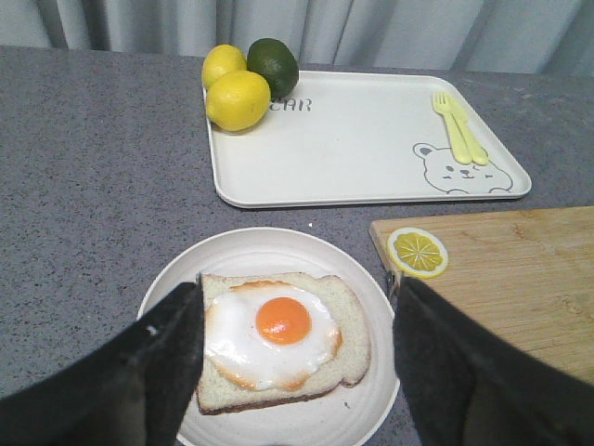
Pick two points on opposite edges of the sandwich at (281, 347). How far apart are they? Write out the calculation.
Physical size ≈ 10.2 cm
Edges: (280, 273), (283, 403)
Apparent size = √((283 − 280)² + (403 − 273)²) = 130 px
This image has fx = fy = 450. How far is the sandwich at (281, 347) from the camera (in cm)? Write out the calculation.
Depth = focal length × physical size / apparent size = 450 × 10.2 / 130 = 35.3 cm
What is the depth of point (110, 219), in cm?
42.3
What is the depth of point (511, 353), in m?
0.08
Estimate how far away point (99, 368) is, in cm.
7.5
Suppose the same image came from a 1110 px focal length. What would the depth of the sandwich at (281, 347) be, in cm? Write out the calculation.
Depth = focal length × physical size / apparent size = 1110 × 10.2 / 130 = 87.1 cm
